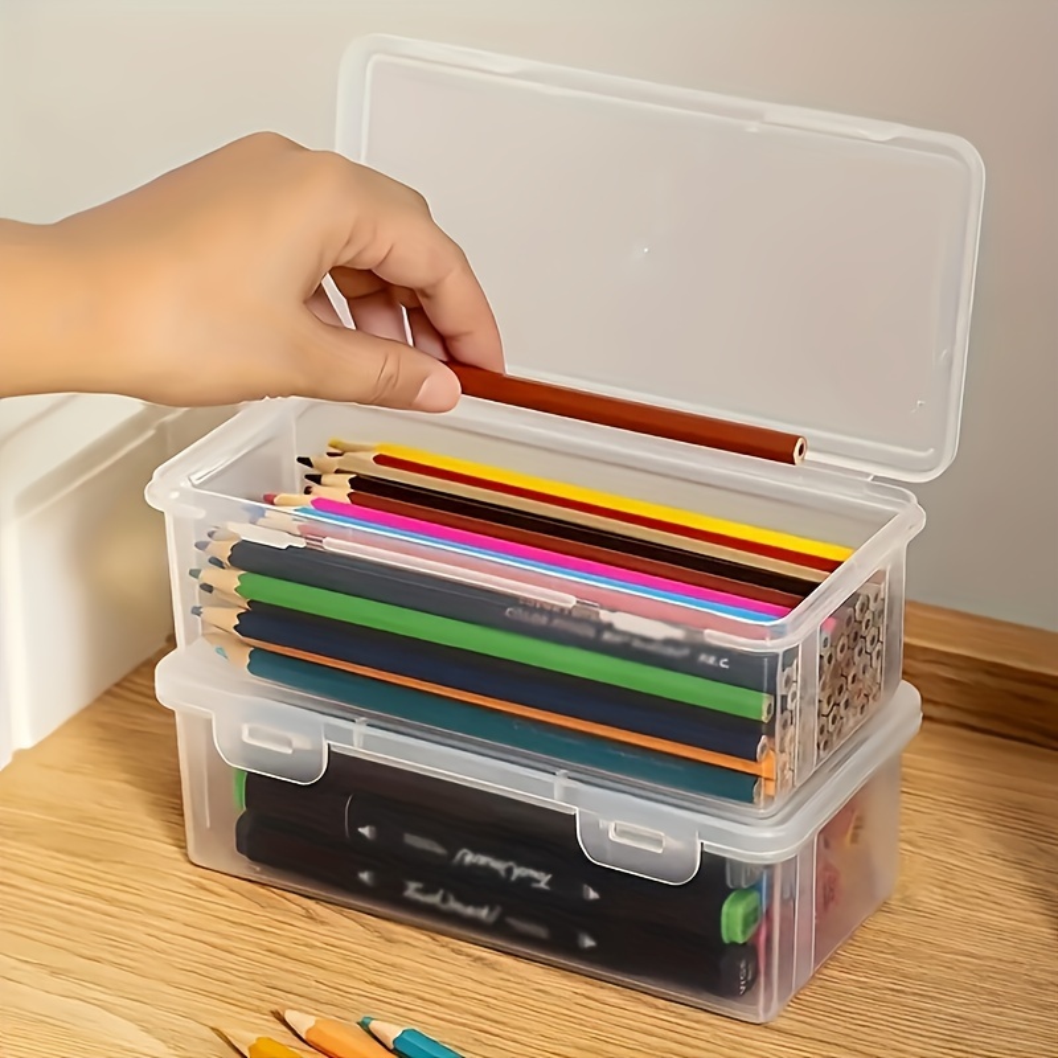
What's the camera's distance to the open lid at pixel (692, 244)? From the lens, the open lid at pixel (692, 244) is about 89.7 cm away.
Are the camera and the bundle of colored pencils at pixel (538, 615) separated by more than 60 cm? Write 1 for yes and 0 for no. 1
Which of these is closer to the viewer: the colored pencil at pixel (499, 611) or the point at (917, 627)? Out of the colored pencil at pixel (499, 611) and the point at (917, 627), closest to the camera is the colored pencil at pixel (499, 611).
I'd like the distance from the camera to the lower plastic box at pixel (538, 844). The lower plastic box at pixel (538, 844) lies at roughly 83.1 cm from the camera.
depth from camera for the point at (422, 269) The depth of the point at (422, 269) is 82.3 cm.
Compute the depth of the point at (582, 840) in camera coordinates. From the viewpoint of this photo, the point at (582, 840) is 82.4 cm away.
